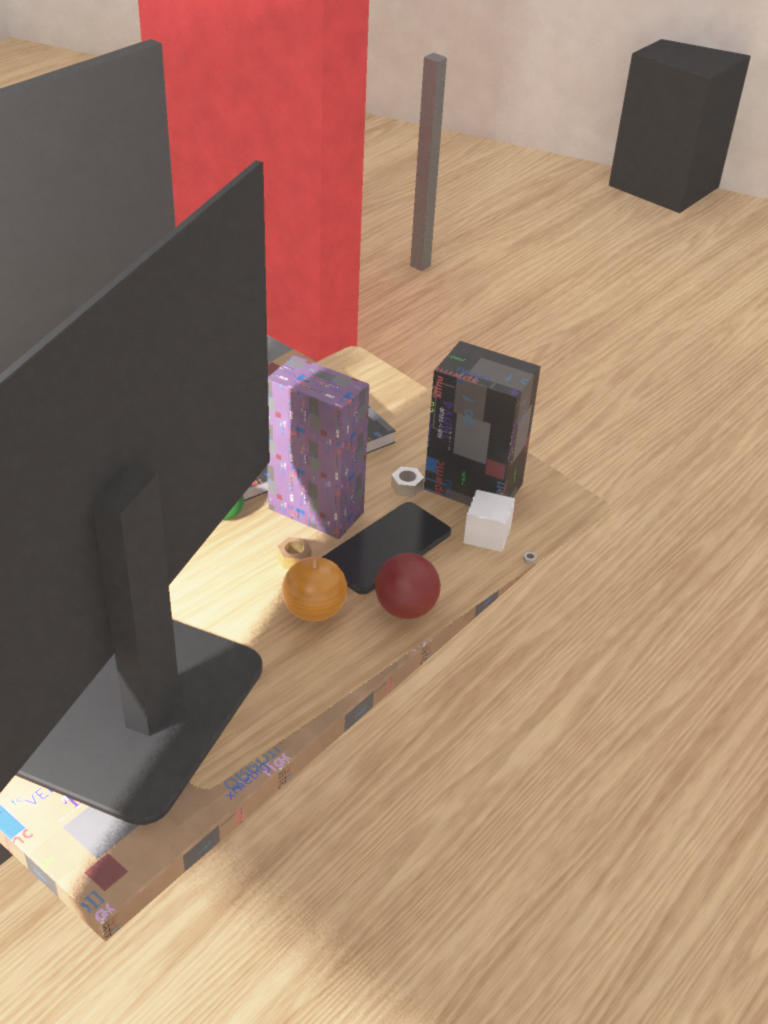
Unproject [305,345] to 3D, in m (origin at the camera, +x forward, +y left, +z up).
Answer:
(3.030, 0.194, 0.411)

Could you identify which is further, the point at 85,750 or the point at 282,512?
the point at 282,512

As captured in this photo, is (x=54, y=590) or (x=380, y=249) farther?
(x=380, y=249)

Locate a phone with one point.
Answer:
(386,543)

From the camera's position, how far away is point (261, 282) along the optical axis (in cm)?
111.8

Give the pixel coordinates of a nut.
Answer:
(293, 548)

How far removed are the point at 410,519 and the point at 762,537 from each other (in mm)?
1625

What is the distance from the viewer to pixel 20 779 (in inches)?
42.84

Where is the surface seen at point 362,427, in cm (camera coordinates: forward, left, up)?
(128.4, 2.3, 8.8)

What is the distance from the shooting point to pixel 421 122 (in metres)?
3.296

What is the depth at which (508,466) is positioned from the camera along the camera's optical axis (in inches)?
52.63

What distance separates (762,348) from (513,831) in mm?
1759

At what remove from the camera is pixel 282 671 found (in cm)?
119.5

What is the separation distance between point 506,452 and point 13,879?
1.231 metres

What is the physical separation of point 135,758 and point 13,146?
0.744 meters

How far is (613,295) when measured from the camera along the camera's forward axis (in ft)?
11.548

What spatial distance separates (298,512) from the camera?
135.0cm

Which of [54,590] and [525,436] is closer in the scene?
[54,590]

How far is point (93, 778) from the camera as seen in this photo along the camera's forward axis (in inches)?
42.50
